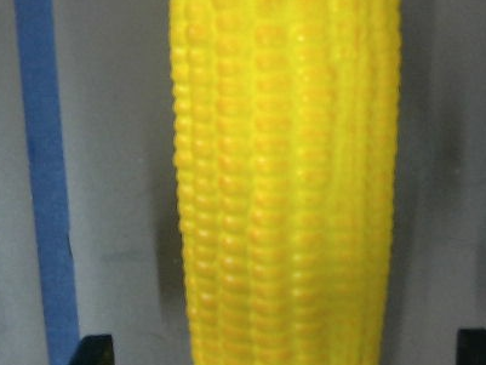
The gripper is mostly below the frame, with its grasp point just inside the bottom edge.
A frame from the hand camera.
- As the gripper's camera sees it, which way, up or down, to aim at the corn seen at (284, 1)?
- up
